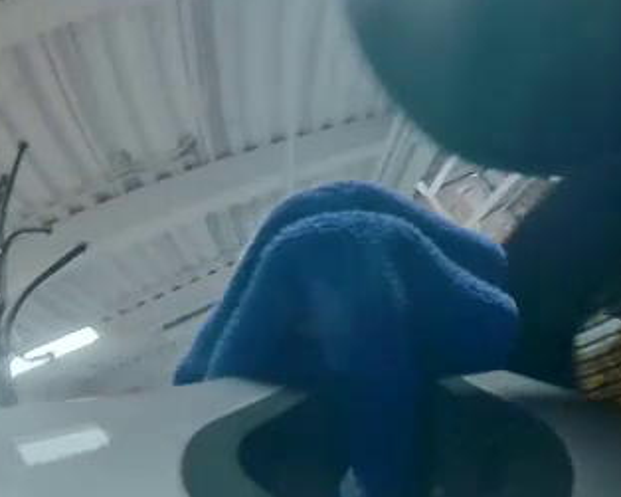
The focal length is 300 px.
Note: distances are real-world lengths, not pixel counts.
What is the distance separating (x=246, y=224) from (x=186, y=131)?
1.50 metres

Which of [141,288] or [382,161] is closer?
[382,161]

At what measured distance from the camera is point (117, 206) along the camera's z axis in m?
2.26

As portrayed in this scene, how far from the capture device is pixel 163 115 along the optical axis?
1.88 meters

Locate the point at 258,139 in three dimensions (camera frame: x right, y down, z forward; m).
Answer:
(-0.465, -0.901, 2.458)

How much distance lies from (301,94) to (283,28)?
60.2cm

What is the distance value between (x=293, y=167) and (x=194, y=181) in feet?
2.69

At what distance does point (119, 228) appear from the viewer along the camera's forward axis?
7.326 feet

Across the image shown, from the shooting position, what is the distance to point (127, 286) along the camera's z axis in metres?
3.33

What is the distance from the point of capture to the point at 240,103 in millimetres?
2082

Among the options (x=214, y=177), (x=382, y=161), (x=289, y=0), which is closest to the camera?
(x=289, y=0)

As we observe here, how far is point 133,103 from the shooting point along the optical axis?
171.0 centimetres

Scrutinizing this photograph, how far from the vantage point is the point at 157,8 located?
127.7 centimetres

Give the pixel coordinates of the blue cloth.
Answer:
[362, 309]

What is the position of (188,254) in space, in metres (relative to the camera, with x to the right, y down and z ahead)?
(-1.380, 0.083, 3.435)

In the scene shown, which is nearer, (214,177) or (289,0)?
(289,0)

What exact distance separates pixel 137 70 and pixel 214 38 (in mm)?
492

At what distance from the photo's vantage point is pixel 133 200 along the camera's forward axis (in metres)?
2.29
